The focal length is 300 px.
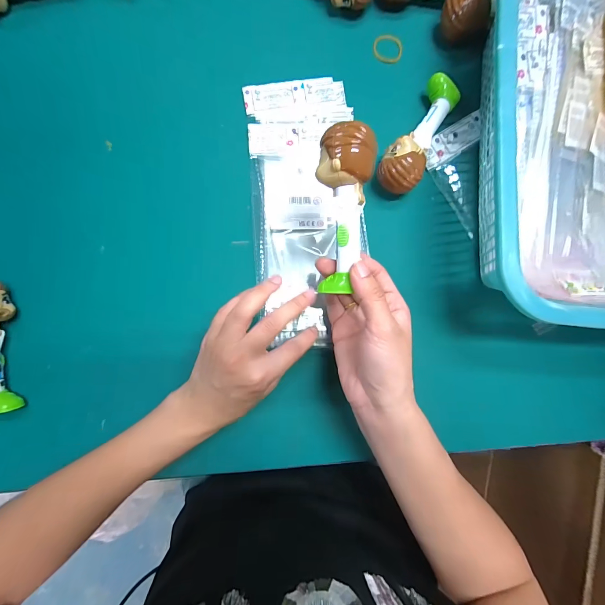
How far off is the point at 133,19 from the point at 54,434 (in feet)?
1.483

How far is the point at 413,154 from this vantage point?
0.285 metres

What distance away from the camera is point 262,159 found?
318 millimetres

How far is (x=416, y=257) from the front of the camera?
0.325m

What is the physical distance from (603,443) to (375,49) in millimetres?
491

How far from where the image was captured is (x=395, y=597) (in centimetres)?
20.8

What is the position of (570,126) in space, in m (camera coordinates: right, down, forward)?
(0.246, -0.161, 0.275)

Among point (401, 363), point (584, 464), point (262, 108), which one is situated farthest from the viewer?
point (584, 464)

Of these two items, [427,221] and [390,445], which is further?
[427,221]

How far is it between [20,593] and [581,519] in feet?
1.811

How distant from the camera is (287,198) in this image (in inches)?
12.43

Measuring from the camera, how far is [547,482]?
0.401 m

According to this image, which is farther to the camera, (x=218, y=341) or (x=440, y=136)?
(x=440, y=136)

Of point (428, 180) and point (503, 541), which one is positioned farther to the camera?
point (428, 180)

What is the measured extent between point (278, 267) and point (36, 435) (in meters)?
0.297

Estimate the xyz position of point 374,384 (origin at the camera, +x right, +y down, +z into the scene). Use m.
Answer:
(0.052, 0.060, 0.220)

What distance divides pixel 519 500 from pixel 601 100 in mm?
500

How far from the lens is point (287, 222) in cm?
31.0

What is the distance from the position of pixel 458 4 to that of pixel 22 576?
2.023 feet

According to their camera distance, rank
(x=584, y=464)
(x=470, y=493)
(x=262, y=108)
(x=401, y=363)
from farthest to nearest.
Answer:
(x=584, y=464), (x=262, y=108), (x=470, y=493), (x=401, y=363)

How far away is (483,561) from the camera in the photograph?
0.795 feet

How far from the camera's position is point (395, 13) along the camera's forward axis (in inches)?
13.21

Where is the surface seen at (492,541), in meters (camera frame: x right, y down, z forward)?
(0.156, 0.197, 0.247)
